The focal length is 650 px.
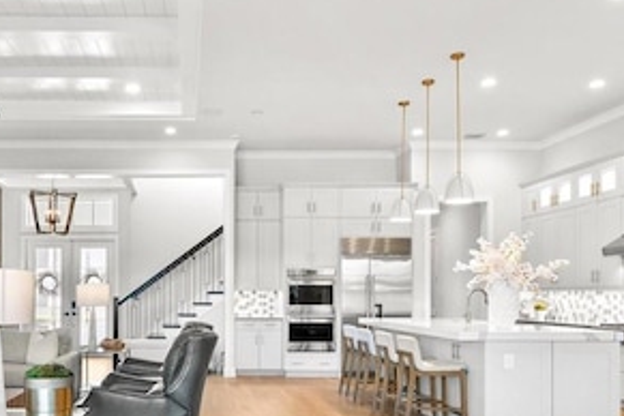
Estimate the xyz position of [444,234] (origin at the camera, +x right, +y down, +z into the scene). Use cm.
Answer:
(194, 46, 1038)

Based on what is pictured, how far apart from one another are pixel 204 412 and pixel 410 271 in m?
4.15

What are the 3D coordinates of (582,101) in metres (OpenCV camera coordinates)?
(2.93, -1.12, 8.04)

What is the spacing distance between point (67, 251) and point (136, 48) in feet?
19.4

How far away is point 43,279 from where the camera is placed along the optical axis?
34.9 feet

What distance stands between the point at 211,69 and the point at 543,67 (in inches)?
124

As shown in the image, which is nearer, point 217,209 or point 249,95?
point 249,95

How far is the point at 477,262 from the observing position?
5.96 m

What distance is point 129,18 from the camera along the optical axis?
17.7 ft

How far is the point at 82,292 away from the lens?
8409 mm

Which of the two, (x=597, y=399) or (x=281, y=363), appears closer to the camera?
(x=597, y=399)

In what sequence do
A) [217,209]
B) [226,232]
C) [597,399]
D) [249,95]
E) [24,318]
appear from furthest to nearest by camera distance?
[217,209], [226,232], [249,95], [597,399], [24,318]

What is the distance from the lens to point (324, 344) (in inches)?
365

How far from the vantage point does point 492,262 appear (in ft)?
19.5

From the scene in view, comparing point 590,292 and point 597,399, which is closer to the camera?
point 597,399

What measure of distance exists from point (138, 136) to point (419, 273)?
432cm

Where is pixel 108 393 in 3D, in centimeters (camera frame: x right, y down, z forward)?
(-129, 118, 389)

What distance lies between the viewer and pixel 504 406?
17.4 ft

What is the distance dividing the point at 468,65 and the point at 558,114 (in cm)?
237

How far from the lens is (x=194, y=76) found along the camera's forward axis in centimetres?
630

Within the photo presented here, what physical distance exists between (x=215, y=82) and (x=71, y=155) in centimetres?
309

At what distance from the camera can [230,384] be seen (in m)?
8.22

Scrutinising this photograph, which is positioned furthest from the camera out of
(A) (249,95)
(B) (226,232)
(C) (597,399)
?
(B) (226,232)
